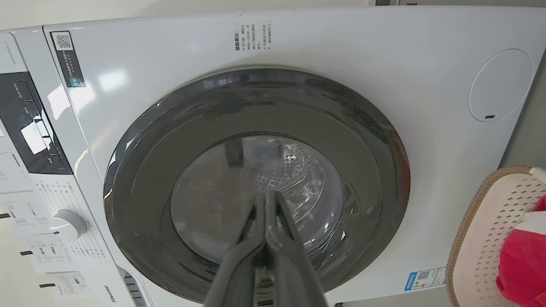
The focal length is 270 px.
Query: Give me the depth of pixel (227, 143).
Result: 37.7 centimeters
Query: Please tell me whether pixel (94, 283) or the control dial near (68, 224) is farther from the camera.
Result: Pixel (94, 283)
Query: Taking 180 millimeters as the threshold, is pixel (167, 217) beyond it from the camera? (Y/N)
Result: Y
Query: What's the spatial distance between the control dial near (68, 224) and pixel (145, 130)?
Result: 24.2 centimeters
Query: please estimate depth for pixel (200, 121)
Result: 31.1 centimeters
